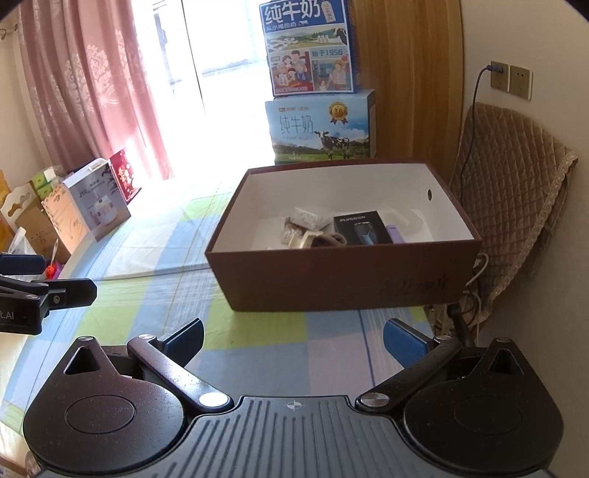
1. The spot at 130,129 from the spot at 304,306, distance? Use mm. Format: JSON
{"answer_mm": 1736}
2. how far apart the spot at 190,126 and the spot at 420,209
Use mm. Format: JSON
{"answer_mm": 1672}
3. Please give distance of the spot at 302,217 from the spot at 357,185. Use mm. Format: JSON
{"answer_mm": 130}
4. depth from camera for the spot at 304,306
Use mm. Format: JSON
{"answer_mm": 382}
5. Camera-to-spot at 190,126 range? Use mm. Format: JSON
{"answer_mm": 1643}
